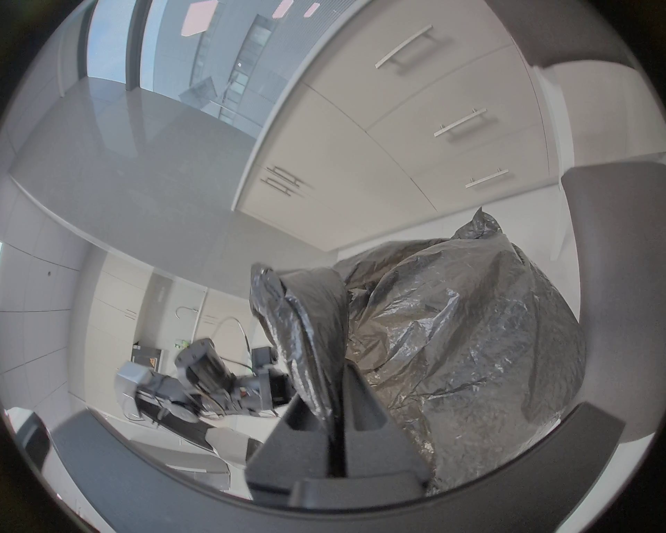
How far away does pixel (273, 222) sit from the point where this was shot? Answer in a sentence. The distance from the camera to pixel (273, 222) is 1.012 meters.
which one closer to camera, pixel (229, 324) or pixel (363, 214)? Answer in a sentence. Checking pixel (229, 324) against pixel (363, 214), the one with less depth is pixel (363, 214).
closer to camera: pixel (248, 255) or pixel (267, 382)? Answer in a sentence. Depth-wise, of pixel (248, 255) and pixel (267, 382), the nearer is pixel (267, 382).
